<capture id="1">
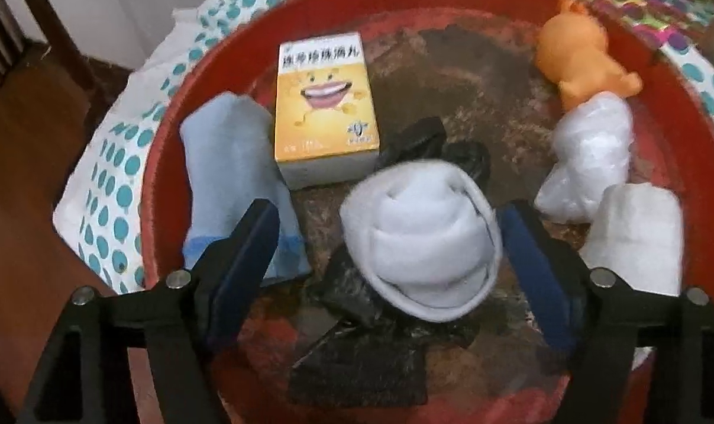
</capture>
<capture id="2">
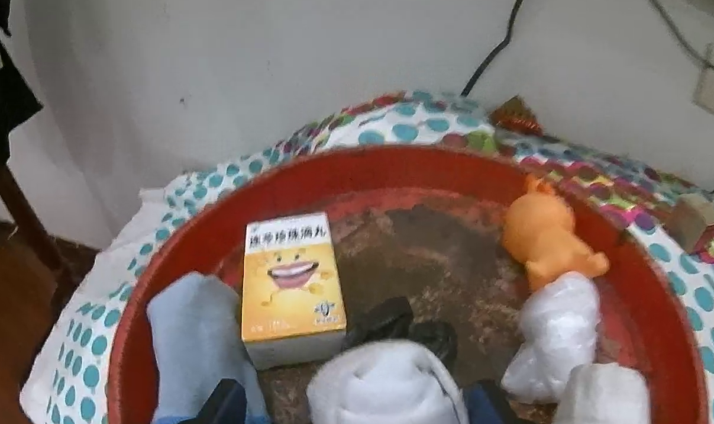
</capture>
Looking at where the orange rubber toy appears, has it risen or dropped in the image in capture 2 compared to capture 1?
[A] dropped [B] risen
[A] dropped

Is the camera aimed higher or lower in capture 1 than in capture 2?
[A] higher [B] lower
[B] lower

